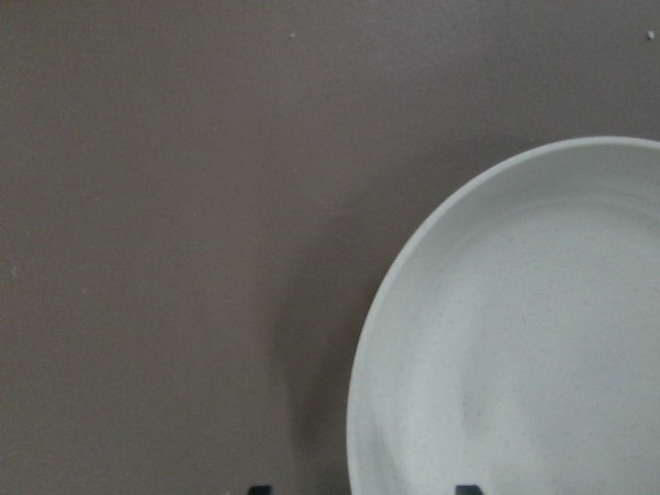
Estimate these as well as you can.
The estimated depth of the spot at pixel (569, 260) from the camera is 7.5 inches.
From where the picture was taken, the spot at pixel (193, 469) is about 6.6 inches away.
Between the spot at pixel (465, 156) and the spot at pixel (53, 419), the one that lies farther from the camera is the spot at pixel (465, 156).
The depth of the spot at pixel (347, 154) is 7.3 inches.
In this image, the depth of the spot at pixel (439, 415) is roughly 7.0 inches.
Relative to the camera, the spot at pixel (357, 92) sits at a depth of 7.4 inches.
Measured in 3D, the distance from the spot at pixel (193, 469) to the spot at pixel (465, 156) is 6.1 inches.
